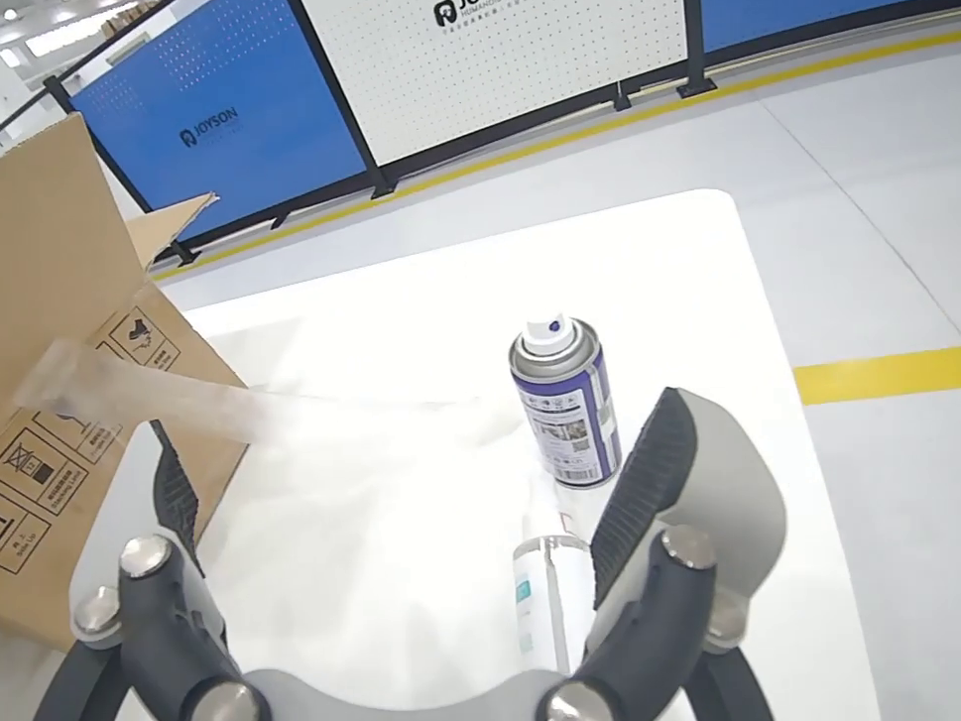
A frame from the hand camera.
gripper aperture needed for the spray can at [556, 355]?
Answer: 1.6 in
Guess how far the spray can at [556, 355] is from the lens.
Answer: 8.4 in
